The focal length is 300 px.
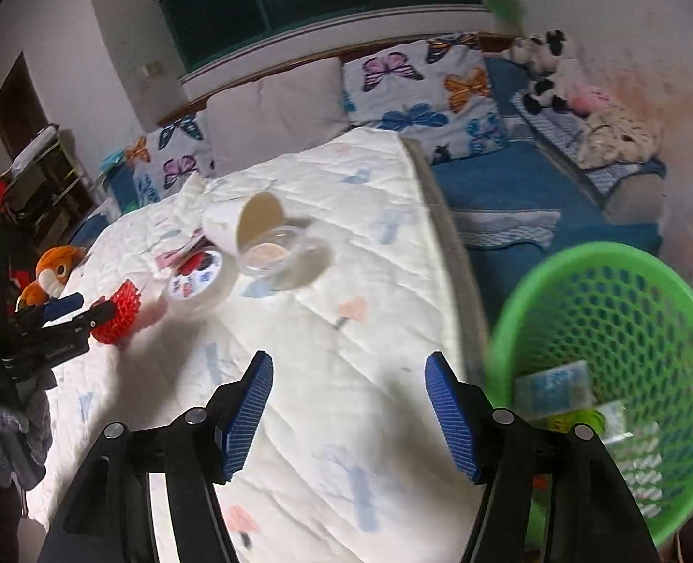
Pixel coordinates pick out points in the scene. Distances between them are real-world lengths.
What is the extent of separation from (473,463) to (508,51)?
1372 mm

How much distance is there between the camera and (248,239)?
10.90 inches

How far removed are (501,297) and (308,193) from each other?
0.423 meters

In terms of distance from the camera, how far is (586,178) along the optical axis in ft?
2.060

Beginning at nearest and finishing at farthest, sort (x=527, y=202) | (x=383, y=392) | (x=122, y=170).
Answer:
(x=383, y=392) → (x=527, y=202) → (x=122, y=170)

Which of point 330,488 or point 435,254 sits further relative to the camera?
point 435,254

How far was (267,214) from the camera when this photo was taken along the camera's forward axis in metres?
0.289

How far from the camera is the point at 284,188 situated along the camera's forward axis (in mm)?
417

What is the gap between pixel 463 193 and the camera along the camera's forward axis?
822 millimetres

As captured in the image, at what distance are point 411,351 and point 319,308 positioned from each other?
3.44 inches

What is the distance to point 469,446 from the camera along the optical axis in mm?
67

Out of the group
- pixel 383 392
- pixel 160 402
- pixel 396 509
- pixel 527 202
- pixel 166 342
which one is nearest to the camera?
pixel 396 509

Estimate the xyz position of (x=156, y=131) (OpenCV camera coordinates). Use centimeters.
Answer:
(-84.4, -66.4, 100.0)

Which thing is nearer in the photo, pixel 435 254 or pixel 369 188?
pixel 435 254

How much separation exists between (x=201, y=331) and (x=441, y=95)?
1.030 metres

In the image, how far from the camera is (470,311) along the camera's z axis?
22.2cm

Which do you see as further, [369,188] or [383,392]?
[369,188]

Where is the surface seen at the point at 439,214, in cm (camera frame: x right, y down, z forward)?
(10.2, -7.4, 31.1)

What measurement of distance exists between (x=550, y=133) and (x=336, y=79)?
78.8 cm

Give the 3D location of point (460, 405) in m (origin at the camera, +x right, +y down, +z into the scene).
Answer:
(0.035, 0.039, 0.082)

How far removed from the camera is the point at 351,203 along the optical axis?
0.344m

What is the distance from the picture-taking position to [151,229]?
1.560ft

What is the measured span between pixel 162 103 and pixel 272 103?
40.84 inches
